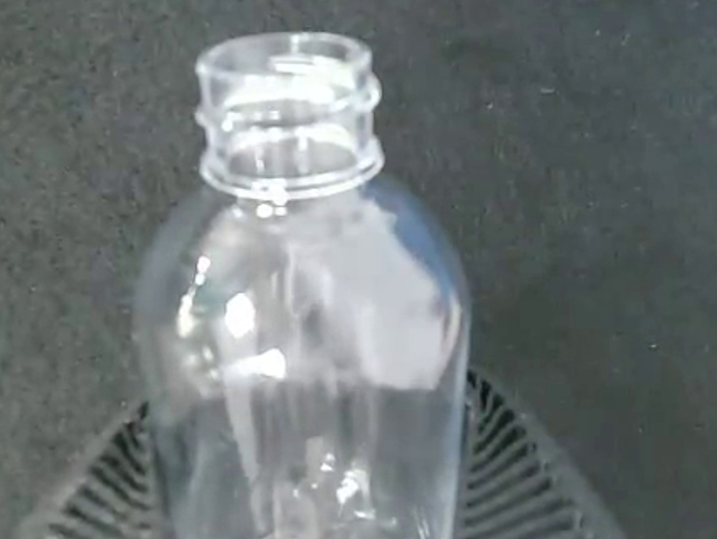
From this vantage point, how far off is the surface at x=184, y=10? Its depth is about 188 mm.
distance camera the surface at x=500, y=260 186 mm or so.
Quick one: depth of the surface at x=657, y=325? 186 mm or so.
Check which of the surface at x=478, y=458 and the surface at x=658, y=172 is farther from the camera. The surface at x=658, y=172 is the farther one.
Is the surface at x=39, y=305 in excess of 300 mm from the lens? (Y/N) N
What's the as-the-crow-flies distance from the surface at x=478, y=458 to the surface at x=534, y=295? 87 mm
